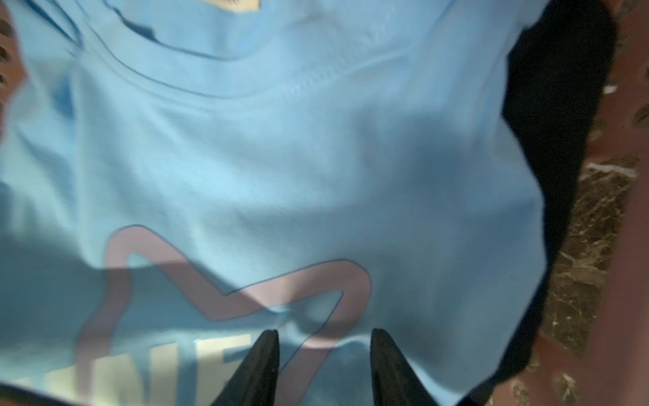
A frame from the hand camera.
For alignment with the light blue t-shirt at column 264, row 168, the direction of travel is left.
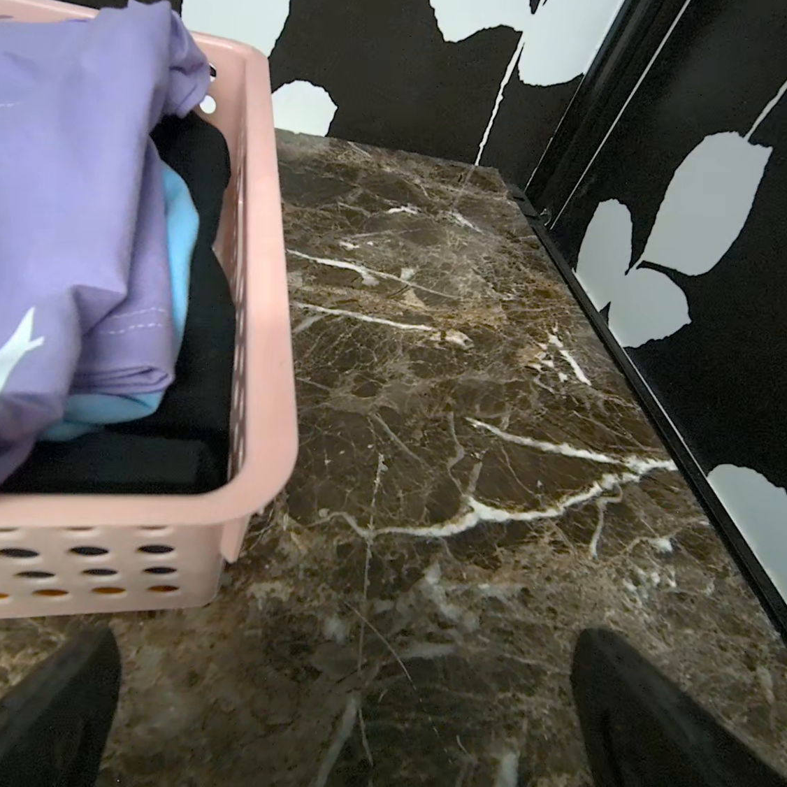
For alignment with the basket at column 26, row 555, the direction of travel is left.
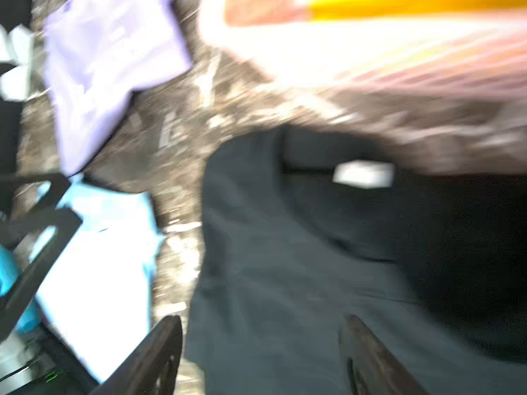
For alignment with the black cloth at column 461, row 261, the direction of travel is right.
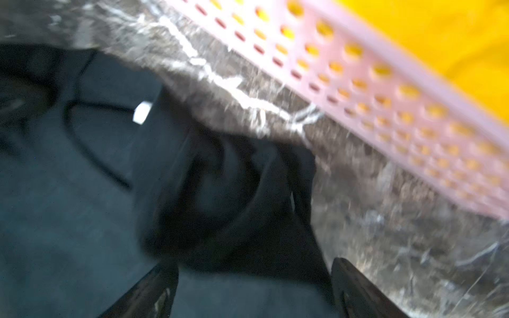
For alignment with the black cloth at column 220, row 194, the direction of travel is left.
